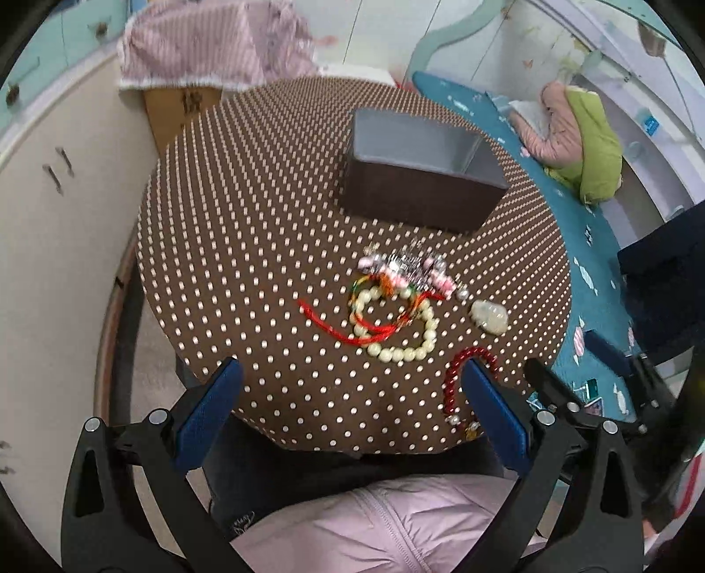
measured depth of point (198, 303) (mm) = 182
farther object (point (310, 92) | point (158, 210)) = point (310, 92)
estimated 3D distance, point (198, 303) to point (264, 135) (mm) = 217
